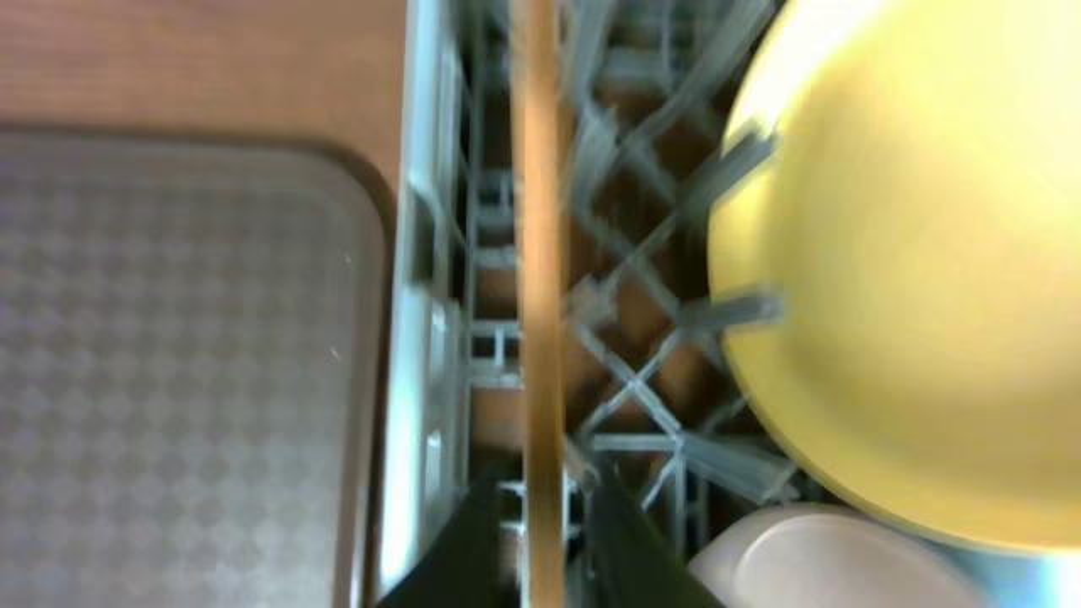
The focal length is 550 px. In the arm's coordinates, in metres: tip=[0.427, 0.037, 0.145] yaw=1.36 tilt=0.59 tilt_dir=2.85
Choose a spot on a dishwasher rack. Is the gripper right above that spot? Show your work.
Dishwasher rack: pixel (423, 338)
Spot straight below the gripper: (519, 434)
Gap right in the image ≈ -0.029 m
Gap up in the image ≈ 0.034 m
Image right, in the arm's axes = (cos(yaw), sin(yaw)) = (cos(1.36), sin(1.36)) = (0.209, 0.978)
Image up, in the arm's axes = (-sin(yaw), cos(yaw)) = (-0.978, 0.209)
Move = gap right · image right + gap up · image up = -0.029 · (0.209, 0.978) + 0.034 · (-0.978, 0.209) = (-0.039, -0.021) m
New position = tip + move = (0.427, 0.037) + (-0.039, -0.021) = (0.388, 0.016) m
Length of the move = √((-0.039)² + (-0.021)²) = 0.044 m
Lined up (within 0.02 m)? 0.044 ≥ 0.02, so no
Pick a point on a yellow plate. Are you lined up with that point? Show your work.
Yellow plate: pixel (914, 269)
Spot straight below the gripper: (519, 434)
Gap right in the image ≈ 0.127 m
Gap up in the image ≈ 0.059 m
Image right, in the arm's axes = (cos(yaw), sin(yaw)) = (cos(1.36), sin(1.36)) = (0.209, 0.978)
Image up, in the arm's axes = (-sin(yaw), cos(yaw)) = (-0.978, 0.209)
Move = gap right · image right + gap up · image up = 0.127 · (0.209, 0.978) + 0.059 · (-0.978, 0.209) = (-0.031, 0.137) m
New position = tip + move = (0.427, 0.037) + (-0.031, 0.137) = (0.396, 0.174) m
Length of the move = √((-0.031)² + 0.137²) = 0.140 m
Lined up (within 0.02 m)? 0.140 ≥ 0.02, so no
